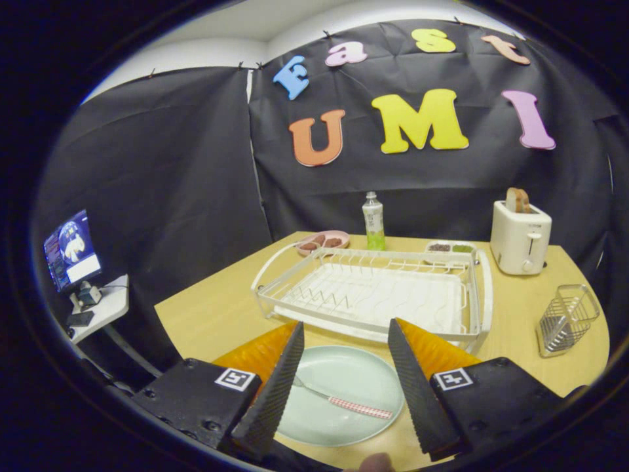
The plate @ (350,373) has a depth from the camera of 22.8 cm.
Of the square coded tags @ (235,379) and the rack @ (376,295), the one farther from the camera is the rack.
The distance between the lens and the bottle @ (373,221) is 61.0 cm.
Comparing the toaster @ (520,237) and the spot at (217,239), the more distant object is the spot at (217,239).
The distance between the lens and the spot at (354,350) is 25.8 cm.
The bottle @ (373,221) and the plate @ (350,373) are 48.5 cm apart.
